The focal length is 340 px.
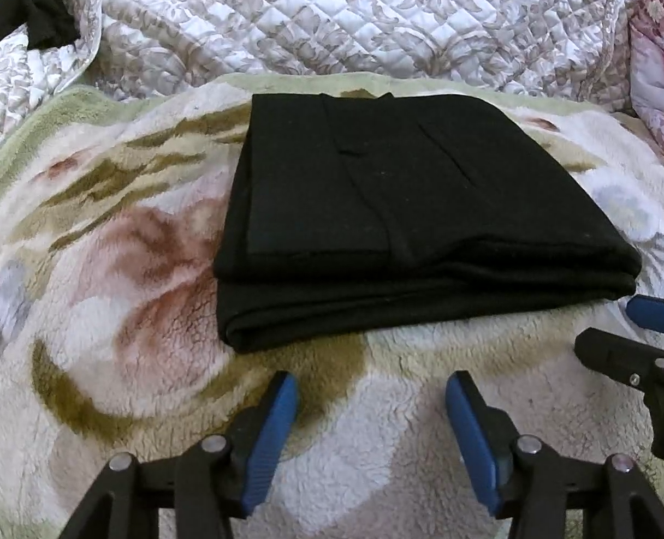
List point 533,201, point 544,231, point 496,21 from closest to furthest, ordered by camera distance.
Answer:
point 544,231 → point 533,201 → point 496,21

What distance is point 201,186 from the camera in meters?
0.222

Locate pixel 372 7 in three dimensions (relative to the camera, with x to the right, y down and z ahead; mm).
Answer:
(39, -331, 325)

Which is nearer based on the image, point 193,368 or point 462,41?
point 193,368

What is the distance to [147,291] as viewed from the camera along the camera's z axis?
164 mm

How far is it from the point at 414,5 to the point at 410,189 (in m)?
0.355

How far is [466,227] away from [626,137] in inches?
14.71

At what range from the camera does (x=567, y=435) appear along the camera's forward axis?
94mm

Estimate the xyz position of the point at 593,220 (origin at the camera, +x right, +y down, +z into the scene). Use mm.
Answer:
(136, -29, 136)

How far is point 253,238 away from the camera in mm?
114

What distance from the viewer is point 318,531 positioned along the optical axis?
83 millimetres

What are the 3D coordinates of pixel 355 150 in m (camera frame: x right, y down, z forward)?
(0.012, -0.066, 0.177)

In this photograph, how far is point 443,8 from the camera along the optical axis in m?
0.317

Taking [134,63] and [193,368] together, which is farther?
[134,63]

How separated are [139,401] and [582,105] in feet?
1.843

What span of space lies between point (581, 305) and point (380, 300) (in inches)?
4.27

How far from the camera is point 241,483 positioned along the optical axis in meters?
0.066

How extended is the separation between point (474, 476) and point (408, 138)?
17.9 cm

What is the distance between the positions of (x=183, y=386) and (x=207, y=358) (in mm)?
16

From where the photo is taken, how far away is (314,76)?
345 millimetres

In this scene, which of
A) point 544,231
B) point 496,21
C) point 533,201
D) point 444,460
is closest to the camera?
point 444,460

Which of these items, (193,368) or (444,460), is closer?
(444,460)

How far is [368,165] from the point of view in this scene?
0.540 feet
